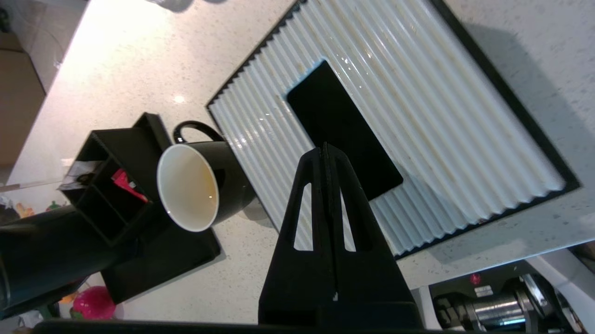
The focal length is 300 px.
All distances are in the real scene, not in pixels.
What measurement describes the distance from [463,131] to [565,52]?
0.541ft

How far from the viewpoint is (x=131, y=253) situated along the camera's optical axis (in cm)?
54.9

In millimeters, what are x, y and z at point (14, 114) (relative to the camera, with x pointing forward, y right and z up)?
(2201, -2107, 400)

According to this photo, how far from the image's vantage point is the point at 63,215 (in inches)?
18.54

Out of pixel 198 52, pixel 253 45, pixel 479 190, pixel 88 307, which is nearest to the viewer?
pixel 479 190

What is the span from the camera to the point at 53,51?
7.142 feet

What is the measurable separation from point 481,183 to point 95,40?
60.0cm

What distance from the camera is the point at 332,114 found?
0.147 meters

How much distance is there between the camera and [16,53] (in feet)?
7.629

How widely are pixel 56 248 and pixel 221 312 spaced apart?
26.6 centimetres

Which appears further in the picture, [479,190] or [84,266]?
[84,266]

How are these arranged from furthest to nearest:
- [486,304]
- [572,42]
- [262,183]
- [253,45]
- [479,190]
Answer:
[486,304] > [253,45] > [572,42] > [262,183] > [479,190]

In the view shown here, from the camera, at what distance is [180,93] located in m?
0.416

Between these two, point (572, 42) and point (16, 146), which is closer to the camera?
point (572, 42)

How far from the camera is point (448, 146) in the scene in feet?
0.393

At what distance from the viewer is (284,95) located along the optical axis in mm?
157

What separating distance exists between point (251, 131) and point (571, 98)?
225 mm

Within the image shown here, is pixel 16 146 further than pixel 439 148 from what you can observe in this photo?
Yes

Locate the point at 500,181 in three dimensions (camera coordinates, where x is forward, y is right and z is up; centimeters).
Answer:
(11.3, 7.7, -0.5)

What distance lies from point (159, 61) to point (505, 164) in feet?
1.461

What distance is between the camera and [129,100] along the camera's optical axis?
18.90 inches

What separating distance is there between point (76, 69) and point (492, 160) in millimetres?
673

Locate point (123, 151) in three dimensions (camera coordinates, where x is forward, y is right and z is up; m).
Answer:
(0.397, -0.234, 0.022)
